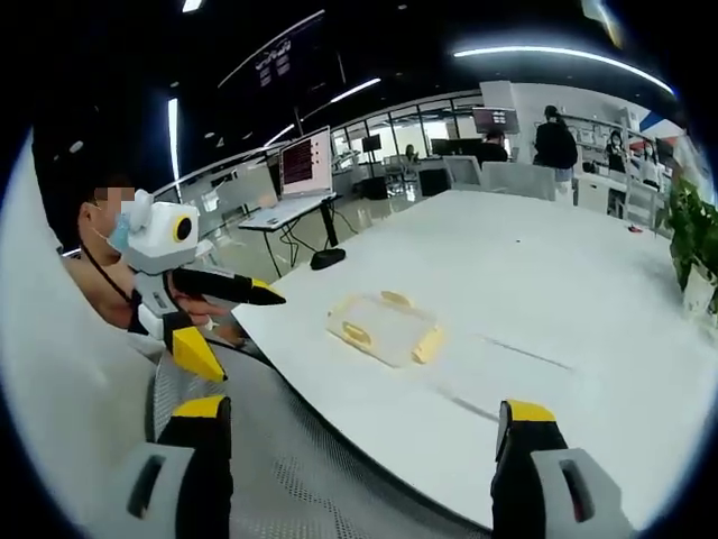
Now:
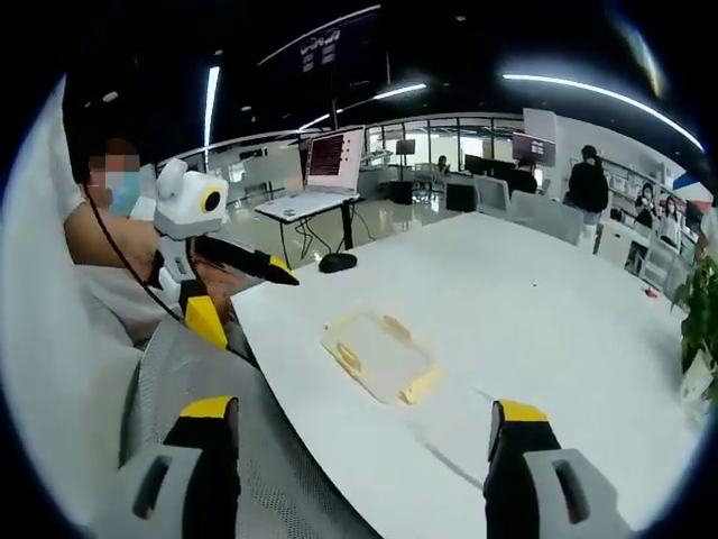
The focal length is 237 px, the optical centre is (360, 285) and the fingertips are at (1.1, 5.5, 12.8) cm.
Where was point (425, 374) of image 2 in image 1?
[431, 333]
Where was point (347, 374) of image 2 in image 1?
[356, 350]
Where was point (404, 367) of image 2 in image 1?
[410, 332]
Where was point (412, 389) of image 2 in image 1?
[422, 349]
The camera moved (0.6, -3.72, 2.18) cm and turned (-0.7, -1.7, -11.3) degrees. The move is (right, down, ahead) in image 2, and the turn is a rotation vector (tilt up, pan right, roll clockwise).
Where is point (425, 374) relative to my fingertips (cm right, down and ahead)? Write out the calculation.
Same point in image 1: (431, 333)
Lens distortion: too large to triangulate
Estimated depth ≈ 30.2 cm
Right of the camera ≈ 9.0 cm
Down from the camera ≈ 12.3 cm
From the fingertips = (right, down, depth) − fingertips = (9.0, 12.3, 30.2) − (1.1, 5.5, 12.8) = (7.9, 6.8, 17.4) cm
Between the fingers? no
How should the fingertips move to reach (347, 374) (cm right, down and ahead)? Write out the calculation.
Same point in image 1: (356, 350)
Lens distortion: too large to triangulate
Estimated depth ≈ 32.1 cm
Right of the camera ≈ -1.8 cm
Down from the camera ≈ 12.7 cm
From the fingertips = (right, down, depth) − fingertips = (-1.8, 12.7, 32.1) − (1.1, 5.5, 12.8) = (-2.9, 7.2, 19.3) cm
Between the fingers? no
